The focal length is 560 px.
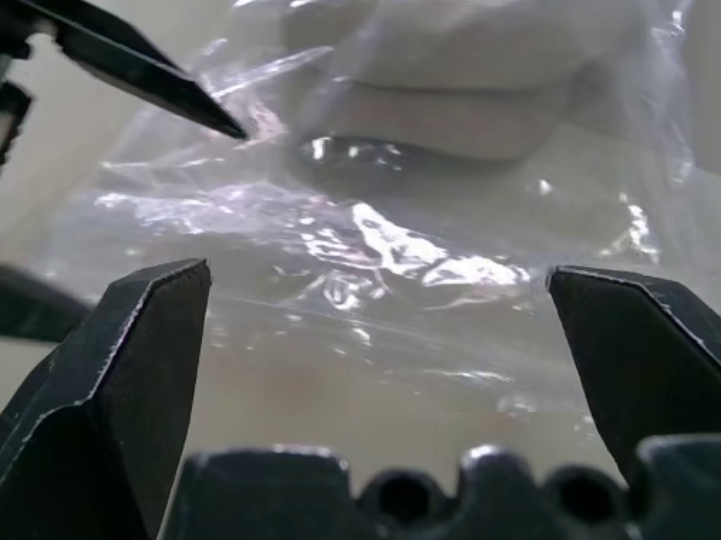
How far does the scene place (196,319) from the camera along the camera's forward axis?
9.2cm

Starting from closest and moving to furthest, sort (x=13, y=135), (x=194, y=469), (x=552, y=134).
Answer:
(x=194, y=469), (x=13, y=135), (x=552, y=134)

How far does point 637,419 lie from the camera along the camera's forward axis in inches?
3.06

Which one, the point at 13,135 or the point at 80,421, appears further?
the point at 13,135

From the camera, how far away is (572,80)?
9.41 inches

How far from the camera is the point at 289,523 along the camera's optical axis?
4.6cm

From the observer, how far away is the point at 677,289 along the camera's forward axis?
0.248 feet

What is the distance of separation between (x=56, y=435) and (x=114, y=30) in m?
0.134

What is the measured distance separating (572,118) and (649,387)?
187mm

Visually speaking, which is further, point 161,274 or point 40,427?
point 161,274

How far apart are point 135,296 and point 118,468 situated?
0.069 feet

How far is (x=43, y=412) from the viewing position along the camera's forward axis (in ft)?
0.183

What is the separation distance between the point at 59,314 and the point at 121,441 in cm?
9.3

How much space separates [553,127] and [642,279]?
0.175 meters

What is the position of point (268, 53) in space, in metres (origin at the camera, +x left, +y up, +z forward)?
(0.047, 0.110, 0.280)

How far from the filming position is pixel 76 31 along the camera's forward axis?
0.475ft

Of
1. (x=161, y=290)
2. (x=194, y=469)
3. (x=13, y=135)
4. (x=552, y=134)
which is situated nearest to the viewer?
(x=194, y=469)

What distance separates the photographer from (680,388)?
69 mm

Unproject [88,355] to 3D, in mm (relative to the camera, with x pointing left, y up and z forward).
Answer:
(31, -10, 63)

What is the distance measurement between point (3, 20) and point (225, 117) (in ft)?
0.216

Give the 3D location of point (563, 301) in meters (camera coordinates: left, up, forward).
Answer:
(-0.035, -0.005, 0.098)

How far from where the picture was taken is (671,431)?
7.0cm
